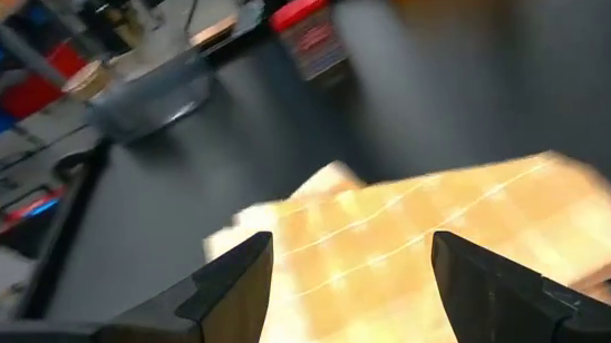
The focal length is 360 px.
The surface at <48, 133> or the surface at <177, 89>, farther from camera?
the surface at <48, 133>
does the surface at <368, 327> sit closer to the lens than the surface at <51, 302> does
(Y/N)
Y
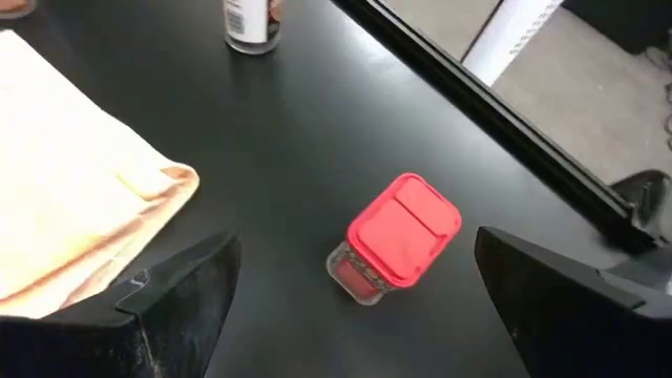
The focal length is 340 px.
The surface at <440, 186> or the surface at <339, 324>, farther from camera?
the surface at <440, 186>
does the surface at <475, 303> sit closer to the lens than the surface at <150, 286> does
(Y/N)
N
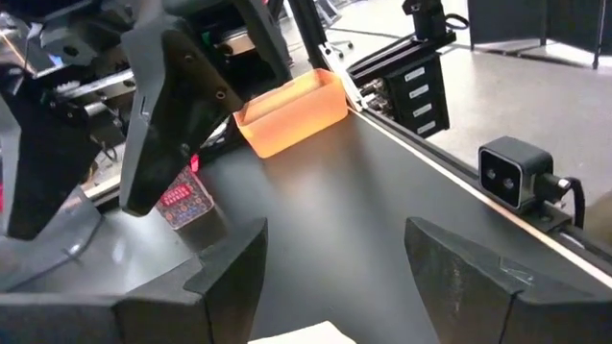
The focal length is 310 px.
The surface at <387, 87> or the surface at <474, 127>, farther from camera?
the surface at <474, 127>
does the surface at <261, 80> sit closer to the lens than the surface at <150, 129> does
(Y/N)
N
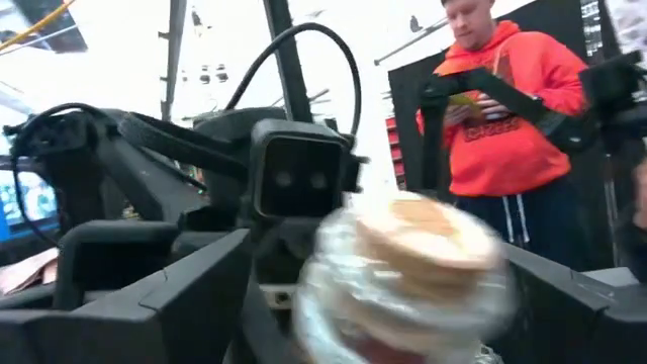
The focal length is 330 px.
The surface at <295, 151> or the surface at <492, 221>, farther from camera?
the surface at <492, 221>
does the surface at <64, 161> sit closer to the lens than the surface at <520, 134> does
(Y/N)
Y
